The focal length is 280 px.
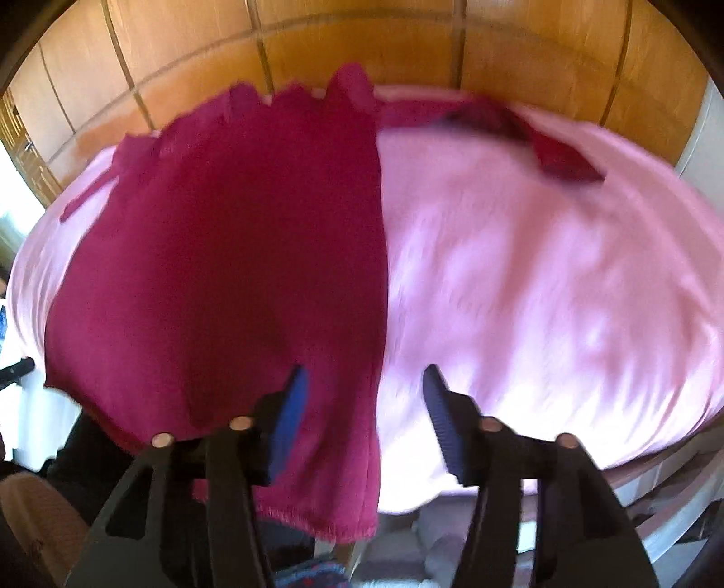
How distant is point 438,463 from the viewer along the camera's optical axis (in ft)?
0.495

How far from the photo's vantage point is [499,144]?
26.8 cm

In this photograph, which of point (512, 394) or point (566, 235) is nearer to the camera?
point (512, 394)

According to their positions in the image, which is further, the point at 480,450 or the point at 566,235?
the point at 566,235

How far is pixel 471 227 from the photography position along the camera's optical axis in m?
0.205

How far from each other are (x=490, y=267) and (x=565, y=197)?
0.154 metres

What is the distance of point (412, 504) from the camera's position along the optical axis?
0.150 metres

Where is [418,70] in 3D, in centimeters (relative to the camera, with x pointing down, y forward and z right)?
(-50.0, 43.2, 12.3)

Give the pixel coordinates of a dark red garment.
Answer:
(235, 253)

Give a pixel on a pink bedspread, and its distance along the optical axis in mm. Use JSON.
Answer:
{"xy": [534, 281], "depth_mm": 184}

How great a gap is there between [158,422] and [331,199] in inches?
8.45

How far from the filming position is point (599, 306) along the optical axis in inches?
6.83

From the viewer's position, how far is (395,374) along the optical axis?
0.560 feet

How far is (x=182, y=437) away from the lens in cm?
14.0

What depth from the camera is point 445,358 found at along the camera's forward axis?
171mm

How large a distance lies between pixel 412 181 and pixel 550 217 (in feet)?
0.448

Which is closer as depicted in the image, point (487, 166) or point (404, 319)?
point (404, 319)

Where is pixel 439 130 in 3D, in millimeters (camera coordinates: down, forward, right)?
(-209, 282, 95)

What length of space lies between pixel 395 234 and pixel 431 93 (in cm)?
40.5
